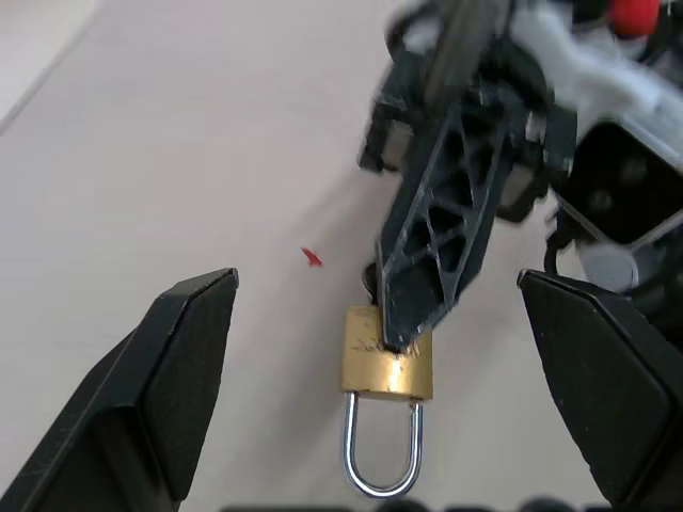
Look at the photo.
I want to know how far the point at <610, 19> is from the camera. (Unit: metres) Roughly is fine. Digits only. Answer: 0.13
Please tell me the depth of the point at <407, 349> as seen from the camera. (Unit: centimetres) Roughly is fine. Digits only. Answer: 10
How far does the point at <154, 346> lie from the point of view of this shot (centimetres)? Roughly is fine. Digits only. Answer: 7
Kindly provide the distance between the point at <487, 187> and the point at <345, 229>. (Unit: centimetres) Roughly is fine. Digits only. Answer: 15
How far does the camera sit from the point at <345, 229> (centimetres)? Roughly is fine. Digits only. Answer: 25
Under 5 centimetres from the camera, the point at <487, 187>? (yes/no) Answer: No
